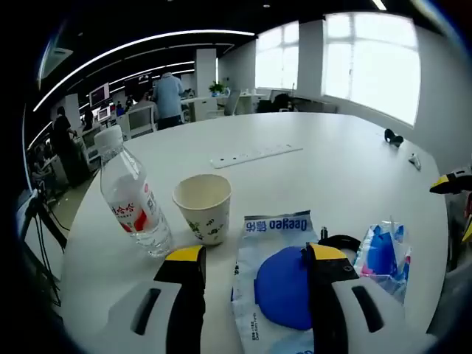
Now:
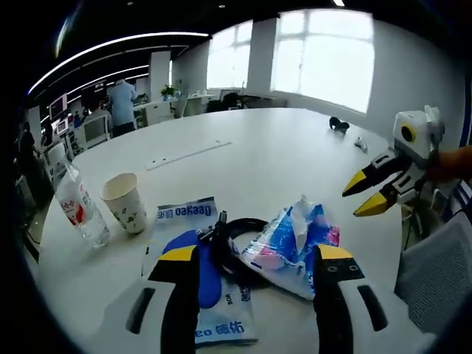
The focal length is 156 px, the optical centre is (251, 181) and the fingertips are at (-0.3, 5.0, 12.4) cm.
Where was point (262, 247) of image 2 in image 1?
[362, 267]
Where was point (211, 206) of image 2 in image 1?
[307, 220]
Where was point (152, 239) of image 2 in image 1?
[240, 255]
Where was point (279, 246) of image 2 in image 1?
[374, 265]
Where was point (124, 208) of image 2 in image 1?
[211, 219]
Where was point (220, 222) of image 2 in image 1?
[323, 240]
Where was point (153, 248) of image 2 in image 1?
[243, 266]
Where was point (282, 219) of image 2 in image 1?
[372, 238]
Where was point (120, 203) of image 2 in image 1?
[208, 214]
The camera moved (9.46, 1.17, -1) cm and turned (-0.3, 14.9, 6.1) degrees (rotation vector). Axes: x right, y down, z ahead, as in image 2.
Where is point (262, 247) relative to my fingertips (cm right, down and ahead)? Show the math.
Same point in image 1: (362, 267)
Lens distortion: too large to triangulate
Depth ~ 17.7 cm
Right of the camera ~ 1.3 cm
Down from the camera ~ 7.9 cm
Offset = (right, down, depth) - fingertips = (1.3, 7.9, 17.7) - (-0.3, 5.0, 12.4) = (1.6, 2.9, 5.3) cm
Between the fingers? no
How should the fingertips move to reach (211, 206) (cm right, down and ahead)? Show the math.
Same point in image 1: (307, 220)
Lens distortion: too large to triangulate
Depth ~ 24.3 cm
Right of the camera ~ -6.4 cm
Down from the camera ~ 3.9 cm
Offset = (right, down, depth) - fingertips = (-6.4, 3.9, 24.3) - (-0.3, 5.0, 12.4) = (-6.1, -1.1, 11.9) cm
Between the fingers? no
